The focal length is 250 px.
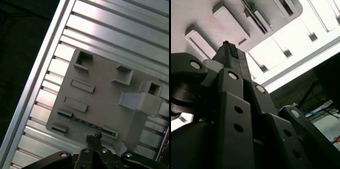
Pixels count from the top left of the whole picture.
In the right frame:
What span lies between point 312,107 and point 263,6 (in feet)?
3.463

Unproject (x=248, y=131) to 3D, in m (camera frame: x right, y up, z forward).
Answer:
(-0.003, -0.016, 0.088)

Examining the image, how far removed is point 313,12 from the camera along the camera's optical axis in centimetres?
33.4

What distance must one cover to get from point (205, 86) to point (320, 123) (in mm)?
1341

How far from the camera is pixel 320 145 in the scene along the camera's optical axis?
0.374 ft

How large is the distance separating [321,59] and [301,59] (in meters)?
0.028

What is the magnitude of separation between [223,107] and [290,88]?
134.3 centimetres

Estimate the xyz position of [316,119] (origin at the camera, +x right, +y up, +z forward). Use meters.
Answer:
(0.311, -0.182, 1.376)

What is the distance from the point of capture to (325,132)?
1.430 metres

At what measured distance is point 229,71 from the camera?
4.90 inches

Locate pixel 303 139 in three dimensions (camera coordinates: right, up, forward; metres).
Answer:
(0.021, -0.024, 0.119)

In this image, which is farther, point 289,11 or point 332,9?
point 332,9

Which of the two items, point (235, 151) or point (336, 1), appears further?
point (336, 1)

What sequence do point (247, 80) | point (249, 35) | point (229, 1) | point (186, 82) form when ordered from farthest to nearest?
1. point (249, 35)
2. point (229, 1)
3. point (247, 80)
4. point (186, 82)

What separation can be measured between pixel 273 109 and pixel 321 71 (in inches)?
50.03

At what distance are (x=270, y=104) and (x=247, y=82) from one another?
0.017m

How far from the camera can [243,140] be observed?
0.270 feet

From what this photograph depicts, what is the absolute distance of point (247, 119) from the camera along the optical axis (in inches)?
3.72

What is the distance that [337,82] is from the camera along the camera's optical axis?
4.078 ft

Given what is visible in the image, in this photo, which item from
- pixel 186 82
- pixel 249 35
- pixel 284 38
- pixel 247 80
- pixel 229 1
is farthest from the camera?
pixel 284 38

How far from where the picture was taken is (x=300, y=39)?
35.3 cm

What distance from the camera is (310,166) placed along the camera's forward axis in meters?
0.089

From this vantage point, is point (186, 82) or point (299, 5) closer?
point (186, 82)
